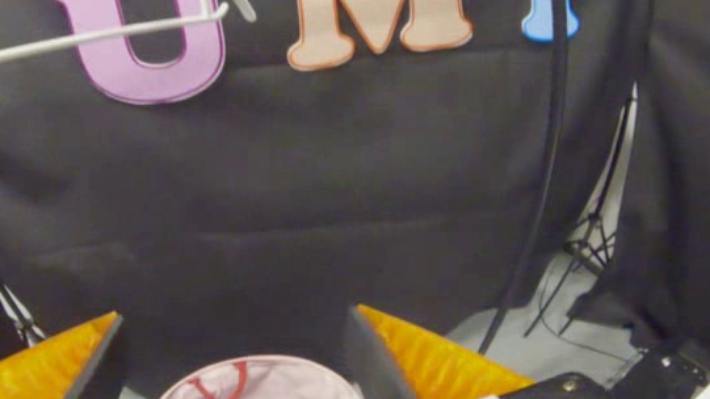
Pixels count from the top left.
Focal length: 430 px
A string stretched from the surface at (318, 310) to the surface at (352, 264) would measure 15.8 centimetres.
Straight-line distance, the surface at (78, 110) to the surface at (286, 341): 75.6 centimetres.
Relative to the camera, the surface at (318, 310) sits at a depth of 94.0 centimetres.
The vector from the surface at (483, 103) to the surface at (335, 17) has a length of 34.7 centimetres.
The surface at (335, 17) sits 61.9 centimetres from the camera.
